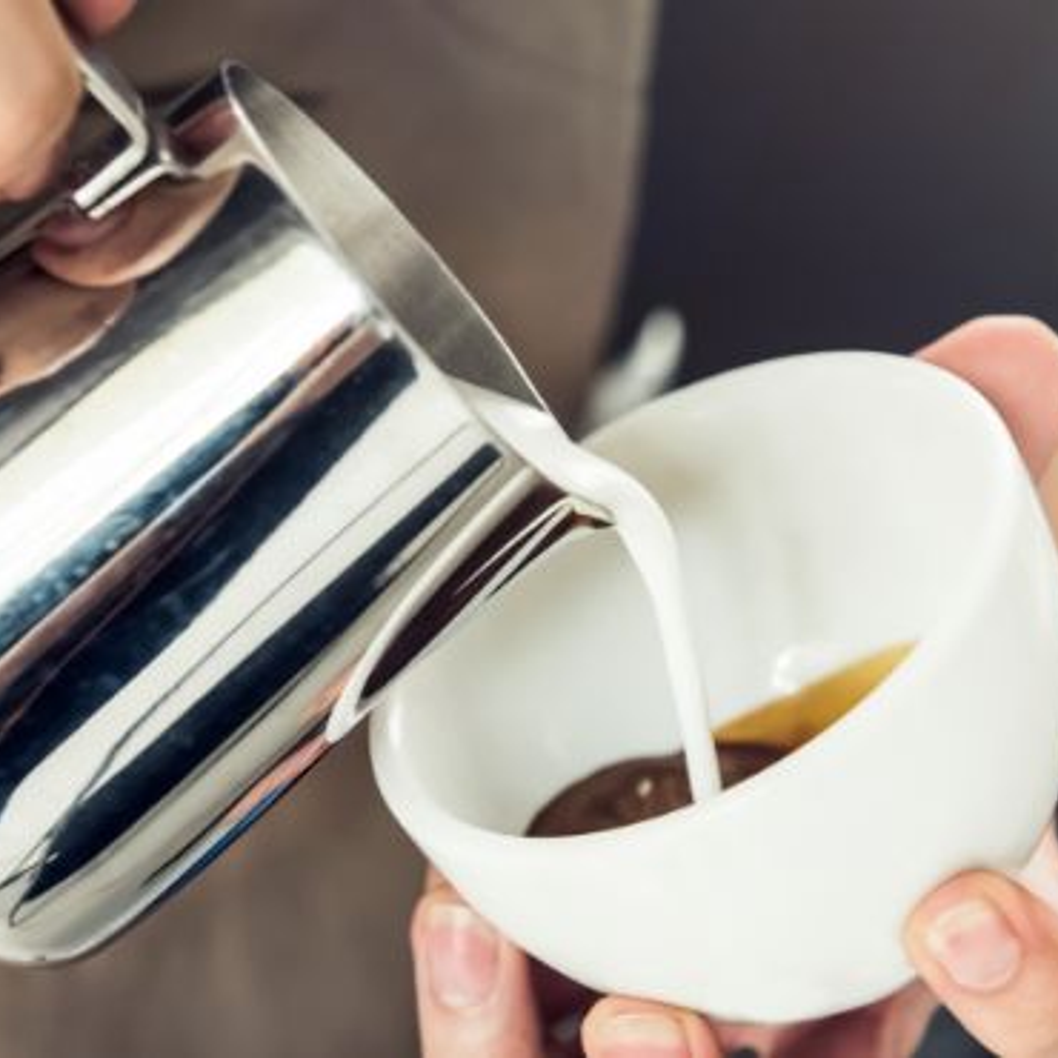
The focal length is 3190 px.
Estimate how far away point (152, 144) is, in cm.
40.2
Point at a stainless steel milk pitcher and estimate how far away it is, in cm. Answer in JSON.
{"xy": [115, 527], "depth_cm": 39.6}
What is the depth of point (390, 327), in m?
0.390
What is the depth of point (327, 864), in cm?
54.8
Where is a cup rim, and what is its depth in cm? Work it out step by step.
Pixel: (822, 742)
Endpoints: (450, 839), (1016, 456)
Size in the image = √((1016 - 450)² + (839 - 456)²) = 683 px
Physical size ≈ 9.1 cm
Depth = focal length × physical size / size in the image = 3190 × 9.1 / 683 = 42.5 cm
